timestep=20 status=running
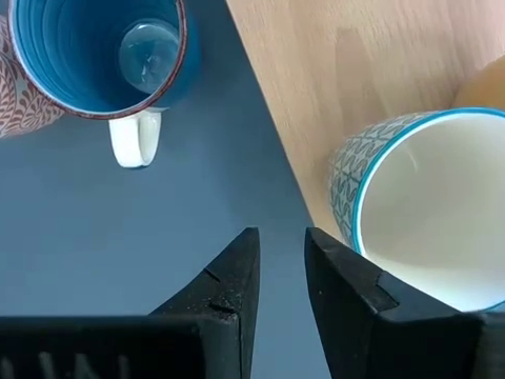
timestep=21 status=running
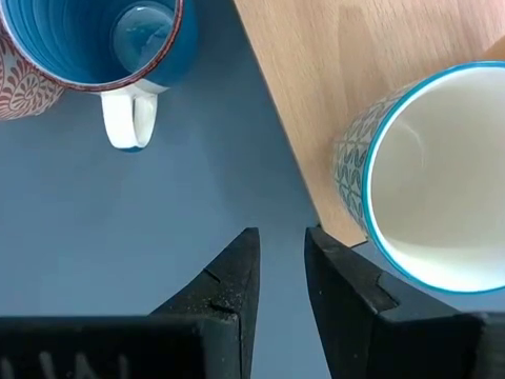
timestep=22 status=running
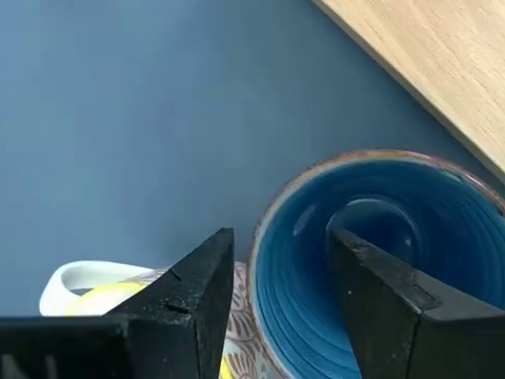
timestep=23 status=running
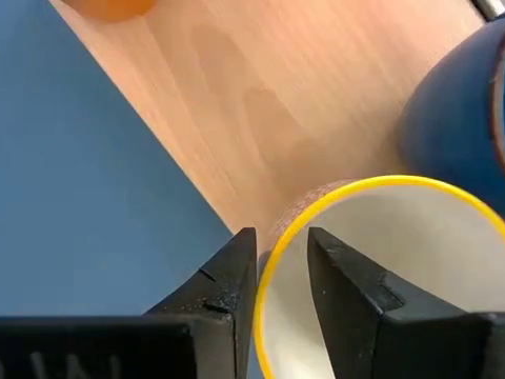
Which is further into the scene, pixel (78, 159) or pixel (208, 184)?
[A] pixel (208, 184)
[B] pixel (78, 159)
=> [B]
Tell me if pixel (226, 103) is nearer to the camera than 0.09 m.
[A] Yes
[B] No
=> [B]
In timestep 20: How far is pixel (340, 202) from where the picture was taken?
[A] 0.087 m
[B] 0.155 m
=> [B]
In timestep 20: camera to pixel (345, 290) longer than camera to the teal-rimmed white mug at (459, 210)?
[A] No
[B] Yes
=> [A]
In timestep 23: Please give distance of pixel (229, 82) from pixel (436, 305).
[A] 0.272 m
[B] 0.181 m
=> [B]
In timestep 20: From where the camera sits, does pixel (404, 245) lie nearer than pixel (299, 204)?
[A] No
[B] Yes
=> [B]
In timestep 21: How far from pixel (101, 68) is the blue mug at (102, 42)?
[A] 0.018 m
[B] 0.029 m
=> [B]
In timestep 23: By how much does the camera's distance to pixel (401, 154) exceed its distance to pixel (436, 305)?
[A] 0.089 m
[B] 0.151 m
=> [B]
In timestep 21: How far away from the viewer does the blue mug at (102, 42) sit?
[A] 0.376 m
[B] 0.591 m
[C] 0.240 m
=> [C]
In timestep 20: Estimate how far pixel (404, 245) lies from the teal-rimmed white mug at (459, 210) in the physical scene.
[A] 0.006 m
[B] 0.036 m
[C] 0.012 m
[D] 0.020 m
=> [B]
